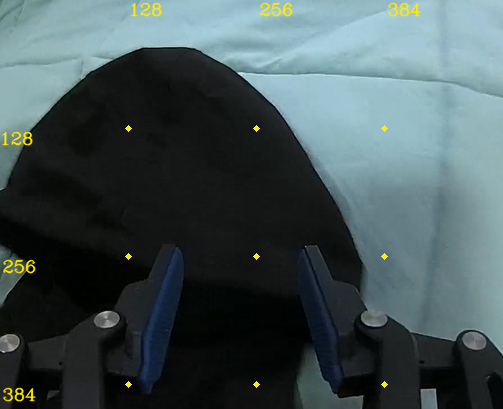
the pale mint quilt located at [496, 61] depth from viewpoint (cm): 28.4
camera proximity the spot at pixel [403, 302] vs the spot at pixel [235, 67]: spot at pixel [403, 302]
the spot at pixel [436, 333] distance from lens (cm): 22.9
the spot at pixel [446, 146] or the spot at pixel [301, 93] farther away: spot at pixel [301, 93]
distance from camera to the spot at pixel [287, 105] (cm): 32.9
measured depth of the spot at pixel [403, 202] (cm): 27.5
